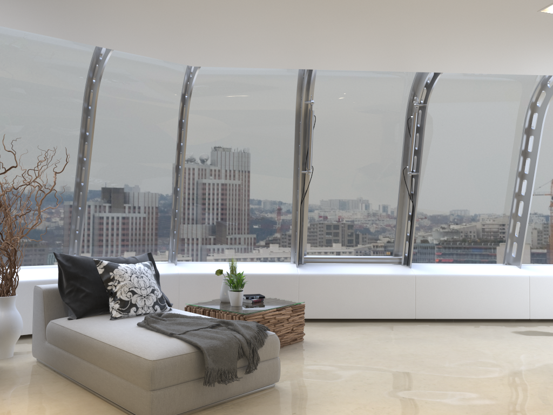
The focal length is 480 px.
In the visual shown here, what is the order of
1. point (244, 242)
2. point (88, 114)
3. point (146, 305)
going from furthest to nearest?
1. point (244, 242)
2. point (88, 114)
3. point (146, 305)

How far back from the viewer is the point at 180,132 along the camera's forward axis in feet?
20.4

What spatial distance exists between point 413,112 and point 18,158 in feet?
15.4

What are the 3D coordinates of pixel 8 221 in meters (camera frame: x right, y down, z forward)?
(-2.51, 0.13, 4.49)

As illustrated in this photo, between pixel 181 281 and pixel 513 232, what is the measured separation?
15.2ft

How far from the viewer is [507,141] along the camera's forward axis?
645 cm

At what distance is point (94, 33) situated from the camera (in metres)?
4.15

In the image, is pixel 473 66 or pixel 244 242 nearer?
pixel 473 66

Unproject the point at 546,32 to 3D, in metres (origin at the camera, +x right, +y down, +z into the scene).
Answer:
(2.27, -1.47, 4.02)

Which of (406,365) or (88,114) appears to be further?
(88,114)

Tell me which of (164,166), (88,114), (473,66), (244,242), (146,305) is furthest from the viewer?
(244,242)

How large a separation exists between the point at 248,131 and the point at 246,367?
11.5 feet

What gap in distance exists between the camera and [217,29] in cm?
403

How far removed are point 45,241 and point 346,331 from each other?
3741mm

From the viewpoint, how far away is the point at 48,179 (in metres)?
5.51

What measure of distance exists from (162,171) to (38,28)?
97.6 inches

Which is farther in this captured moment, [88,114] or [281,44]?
[88,114]

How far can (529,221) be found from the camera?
22.1 ft

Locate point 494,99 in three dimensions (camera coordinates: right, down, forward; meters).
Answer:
(2.85, -1.40, 6.24)

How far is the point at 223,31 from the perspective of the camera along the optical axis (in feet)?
13.4

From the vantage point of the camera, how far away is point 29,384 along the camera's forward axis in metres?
3.74

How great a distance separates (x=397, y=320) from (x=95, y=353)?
422cm

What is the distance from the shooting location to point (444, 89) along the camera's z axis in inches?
241
